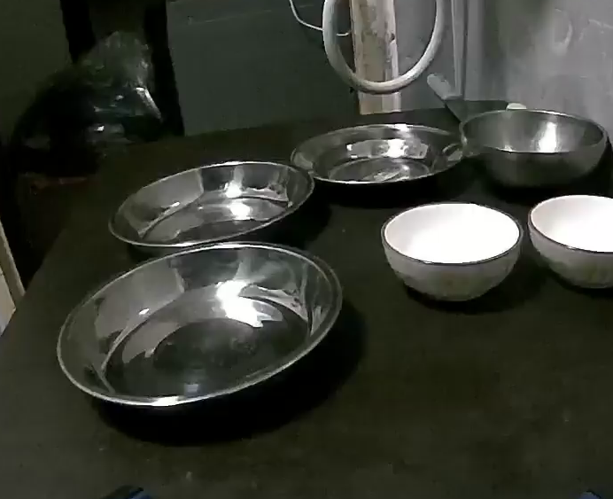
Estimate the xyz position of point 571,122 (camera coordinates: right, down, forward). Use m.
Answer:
(0.227, -0.115, 0.533)

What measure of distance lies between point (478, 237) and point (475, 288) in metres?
0.046

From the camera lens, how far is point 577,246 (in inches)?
14.48

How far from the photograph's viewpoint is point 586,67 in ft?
1.693

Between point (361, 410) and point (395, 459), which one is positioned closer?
point (395, 459)

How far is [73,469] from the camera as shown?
30.7 cm

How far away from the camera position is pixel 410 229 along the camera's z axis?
427mm

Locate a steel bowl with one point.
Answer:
[533, 145]

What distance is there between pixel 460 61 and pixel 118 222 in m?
0.607

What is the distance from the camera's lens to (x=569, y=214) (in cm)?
42.1

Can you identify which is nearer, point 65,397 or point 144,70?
point 65,397

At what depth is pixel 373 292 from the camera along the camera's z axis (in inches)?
16.27

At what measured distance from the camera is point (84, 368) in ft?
1.140

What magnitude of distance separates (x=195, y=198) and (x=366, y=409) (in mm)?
308

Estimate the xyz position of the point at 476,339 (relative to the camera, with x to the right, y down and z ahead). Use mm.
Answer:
(95, 50, 357)

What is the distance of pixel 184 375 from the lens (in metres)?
0.360

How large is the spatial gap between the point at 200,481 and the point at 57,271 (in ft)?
0.931

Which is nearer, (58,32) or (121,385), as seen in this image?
(121,385)
